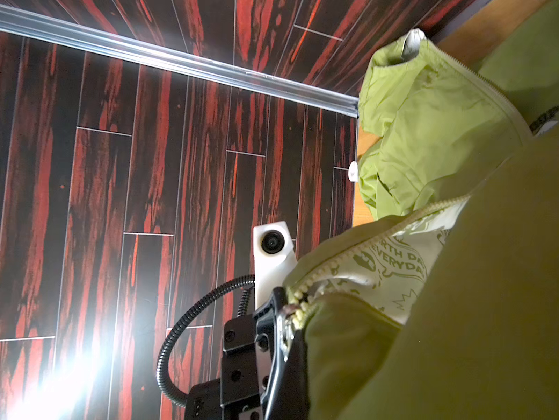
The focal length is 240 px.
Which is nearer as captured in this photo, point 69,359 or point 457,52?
point 457,52

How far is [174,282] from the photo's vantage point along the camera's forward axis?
661 millimetres

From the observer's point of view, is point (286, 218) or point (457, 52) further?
point (286, 218)

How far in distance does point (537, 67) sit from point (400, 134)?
0.19 meters

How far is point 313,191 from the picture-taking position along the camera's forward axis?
745 millimetres

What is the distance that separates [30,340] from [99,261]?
20.1 cm

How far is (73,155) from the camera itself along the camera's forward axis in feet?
2.02

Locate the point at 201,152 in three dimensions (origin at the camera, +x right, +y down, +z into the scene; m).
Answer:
(-0.209, -0.149, 0.673)

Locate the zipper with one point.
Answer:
(326, 270)

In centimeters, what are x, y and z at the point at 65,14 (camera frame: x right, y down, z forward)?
(-45.9, -39.8, 56.5)

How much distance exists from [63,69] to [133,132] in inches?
7.39

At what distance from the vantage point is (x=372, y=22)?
43.5cm

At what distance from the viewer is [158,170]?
0.65 meters

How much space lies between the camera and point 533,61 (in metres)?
0.24

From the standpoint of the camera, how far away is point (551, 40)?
0.739 feet

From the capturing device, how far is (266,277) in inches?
8.25

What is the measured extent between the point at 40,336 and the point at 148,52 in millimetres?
676

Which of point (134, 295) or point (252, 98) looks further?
point (252, 98)
